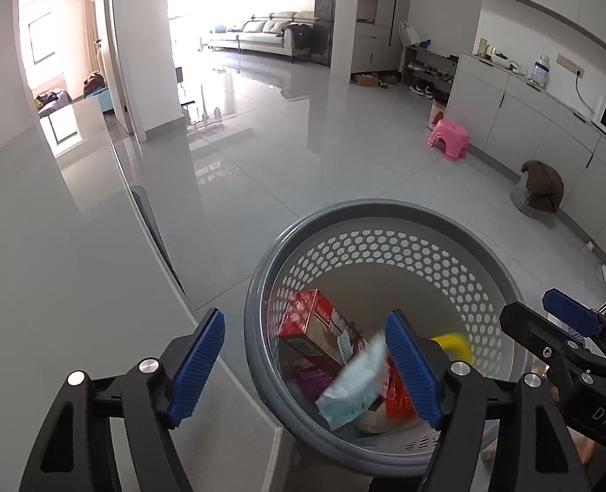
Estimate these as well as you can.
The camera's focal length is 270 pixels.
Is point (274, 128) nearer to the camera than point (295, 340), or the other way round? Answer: point (295, 340)
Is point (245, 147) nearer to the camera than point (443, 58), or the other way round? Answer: point (245, 147)
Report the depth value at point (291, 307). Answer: 27 cm
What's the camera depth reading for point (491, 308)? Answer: 24 cm
